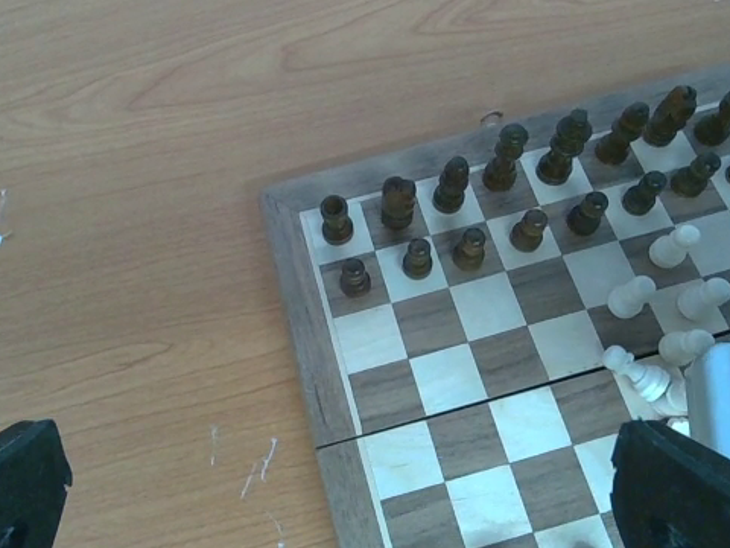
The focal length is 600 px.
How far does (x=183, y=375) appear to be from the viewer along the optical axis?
1.053ft

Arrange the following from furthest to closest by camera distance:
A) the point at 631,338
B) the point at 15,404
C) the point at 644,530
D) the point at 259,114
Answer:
1. the point at 259,114
2. the point at 15,404
3. the point at 631,338
4. the point at 644,530

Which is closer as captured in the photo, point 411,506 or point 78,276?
point 411,506

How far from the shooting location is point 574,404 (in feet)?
0.94

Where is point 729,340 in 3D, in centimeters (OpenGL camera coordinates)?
(17.5, -3.1, -29.5)

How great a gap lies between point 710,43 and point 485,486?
313 mm

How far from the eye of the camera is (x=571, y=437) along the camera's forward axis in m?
0.28

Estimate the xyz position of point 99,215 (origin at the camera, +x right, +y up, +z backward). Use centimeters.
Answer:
(-16.2, 3.6, -35.4)

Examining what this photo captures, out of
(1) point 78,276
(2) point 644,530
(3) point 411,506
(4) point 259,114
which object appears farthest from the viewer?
(4) point 259,114

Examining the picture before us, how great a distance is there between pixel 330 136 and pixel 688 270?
0.21 meters

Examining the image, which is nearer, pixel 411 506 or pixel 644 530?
pixel 644 530

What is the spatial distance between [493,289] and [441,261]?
30 millimetres

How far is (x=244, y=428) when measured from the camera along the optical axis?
0.31 m

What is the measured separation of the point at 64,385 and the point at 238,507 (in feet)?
0.39

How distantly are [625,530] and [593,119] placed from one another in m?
0.29

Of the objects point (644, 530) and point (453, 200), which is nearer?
point (644, 530)

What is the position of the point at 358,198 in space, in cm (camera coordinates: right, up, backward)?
(-0.4, 4.2, -32.7)

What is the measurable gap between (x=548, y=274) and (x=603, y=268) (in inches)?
1.09

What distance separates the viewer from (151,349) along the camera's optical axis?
1.070 ft

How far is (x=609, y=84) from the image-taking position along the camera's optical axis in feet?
1.23

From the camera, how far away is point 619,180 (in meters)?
0.33

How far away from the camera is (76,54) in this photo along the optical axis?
39.6cm

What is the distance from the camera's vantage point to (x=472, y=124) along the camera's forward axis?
1.205 ft
